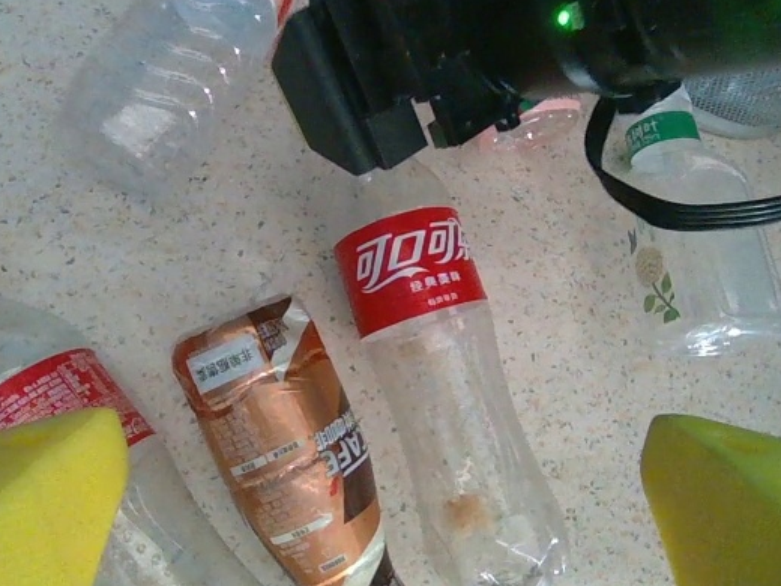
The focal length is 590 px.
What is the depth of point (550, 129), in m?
0.329
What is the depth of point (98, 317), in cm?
27.1
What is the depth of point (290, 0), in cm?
30.5
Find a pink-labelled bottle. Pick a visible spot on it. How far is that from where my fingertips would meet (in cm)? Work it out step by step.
Where the fingertips would meet: at (381, 444), depth ≈ 9.3 cm
Pink-labelled bottle: at (491, 523), depth ≈ 23.6 cm
Forward = object depth − fingertip depth = 23.6 − 9.3 = 14.3 cm
Right of the fingertips ≈ 4.7 cm
Down from the fingertips ≈ 8.5 cm
Total distance = √(forward² + right² + down²) = √(14.3² + 4.7² + 8.5²) = 17.3 cm
